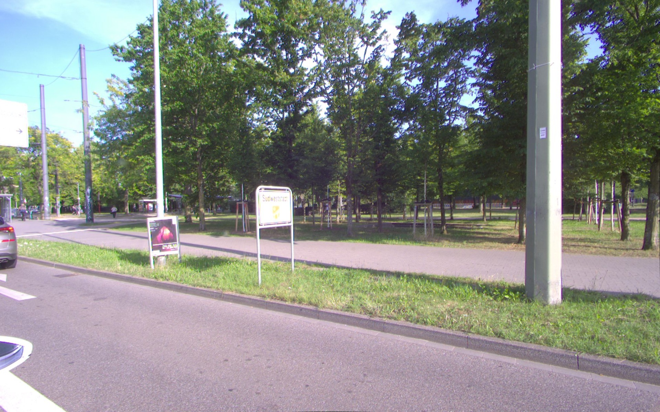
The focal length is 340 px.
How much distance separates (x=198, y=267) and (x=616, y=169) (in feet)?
43.0

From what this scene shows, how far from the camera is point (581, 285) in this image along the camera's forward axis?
216 inches

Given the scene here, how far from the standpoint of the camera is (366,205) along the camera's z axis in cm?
4767

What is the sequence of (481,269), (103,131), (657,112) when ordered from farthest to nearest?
(103,131), (657,112), (481,269)

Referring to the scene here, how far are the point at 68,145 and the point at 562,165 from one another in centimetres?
5284

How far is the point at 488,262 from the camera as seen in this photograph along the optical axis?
7.54 metres

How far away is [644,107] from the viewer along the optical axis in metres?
6.99

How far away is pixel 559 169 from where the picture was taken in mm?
4552

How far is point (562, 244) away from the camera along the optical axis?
458 cm

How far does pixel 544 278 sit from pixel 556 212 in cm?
88

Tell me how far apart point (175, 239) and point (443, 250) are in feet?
22.8

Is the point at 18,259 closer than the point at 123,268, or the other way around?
the point at 123,268

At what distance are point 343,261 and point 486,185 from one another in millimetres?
4858

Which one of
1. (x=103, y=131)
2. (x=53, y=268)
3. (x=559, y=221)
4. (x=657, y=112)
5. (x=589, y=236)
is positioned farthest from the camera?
(x=103, y=131)

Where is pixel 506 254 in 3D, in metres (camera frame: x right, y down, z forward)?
(4.36, 1.02, 8.38)

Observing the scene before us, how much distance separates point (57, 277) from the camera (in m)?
8.03

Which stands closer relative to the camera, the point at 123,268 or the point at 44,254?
the point at 123,268

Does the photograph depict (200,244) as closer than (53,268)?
No

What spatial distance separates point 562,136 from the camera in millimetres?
4566

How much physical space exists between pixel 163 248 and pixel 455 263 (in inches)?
271

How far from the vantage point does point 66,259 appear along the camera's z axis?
31.9 ft

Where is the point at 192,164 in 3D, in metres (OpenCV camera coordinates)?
(-7.61, -2.56, 18.63)

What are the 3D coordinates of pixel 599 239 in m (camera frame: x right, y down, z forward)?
(9.52, 0.94, 11.94)
